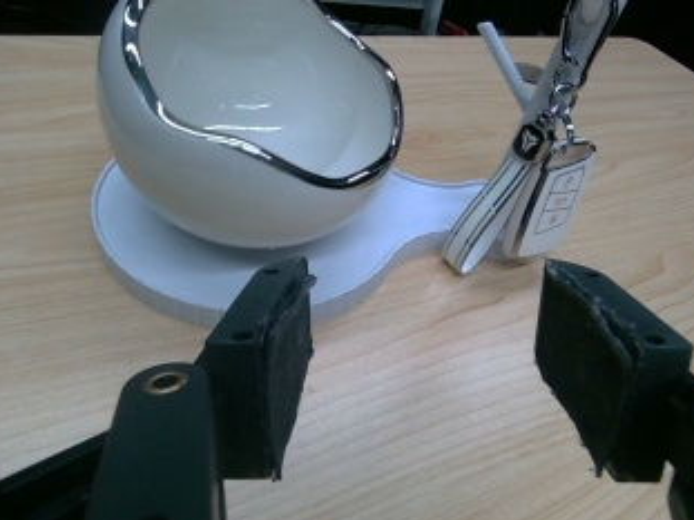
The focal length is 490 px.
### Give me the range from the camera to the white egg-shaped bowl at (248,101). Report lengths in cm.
about 26 cm

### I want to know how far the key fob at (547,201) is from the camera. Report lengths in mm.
about 255 mm

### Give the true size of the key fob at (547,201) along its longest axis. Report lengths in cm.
about 7 cm

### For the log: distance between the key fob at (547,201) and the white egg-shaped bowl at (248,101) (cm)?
about 17 cm

